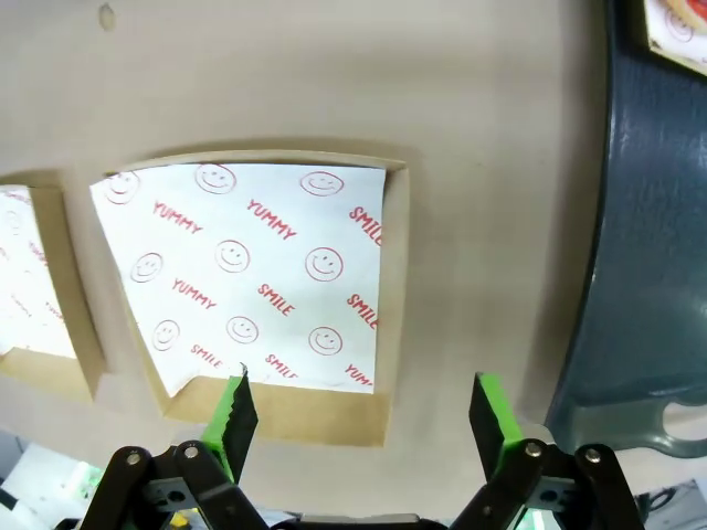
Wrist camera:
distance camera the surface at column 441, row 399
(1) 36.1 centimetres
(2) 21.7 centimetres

2

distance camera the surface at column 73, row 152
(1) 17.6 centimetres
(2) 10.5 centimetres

1

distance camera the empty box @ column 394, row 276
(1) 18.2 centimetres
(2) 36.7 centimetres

1

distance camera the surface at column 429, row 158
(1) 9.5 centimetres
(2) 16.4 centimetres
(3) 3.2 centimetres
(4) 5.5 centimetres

2

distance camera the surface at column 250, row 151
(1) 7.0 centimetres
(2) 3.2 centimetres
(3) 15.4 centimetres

3

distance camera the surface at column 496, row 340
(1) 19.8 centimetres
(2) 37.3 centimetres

1

